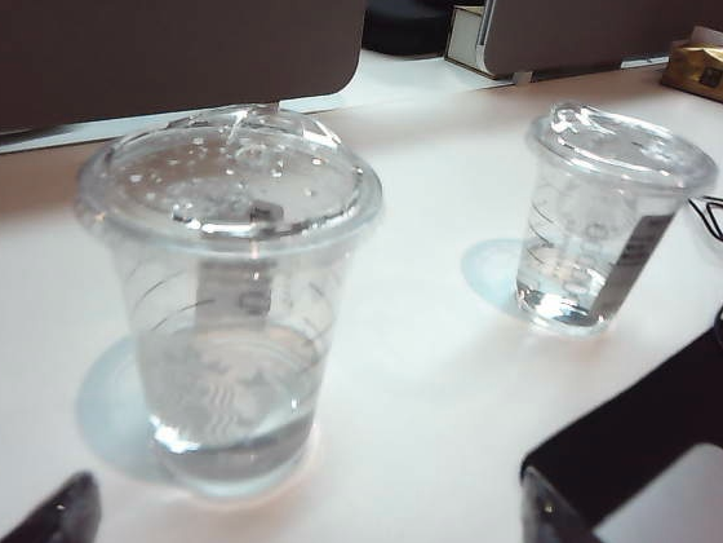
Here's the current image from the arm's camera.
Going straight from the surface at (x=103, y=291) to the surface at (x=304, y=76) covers 32.1 centimetres.
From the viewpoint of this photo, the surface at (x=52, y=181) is 41.9 centimetres away.
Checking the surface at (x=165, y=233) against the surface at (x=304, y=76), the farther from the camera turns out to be the surface at (x=304, y=76).
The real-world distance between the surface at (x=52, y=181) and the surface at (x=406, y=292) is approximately 26.6 centimetres.
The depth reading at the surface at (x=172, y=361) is 19.5 centimetres.
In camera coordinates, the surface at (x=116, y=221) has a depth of 17.0 centimetres.
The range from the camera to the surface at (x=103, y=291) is 32.5 centimetres.
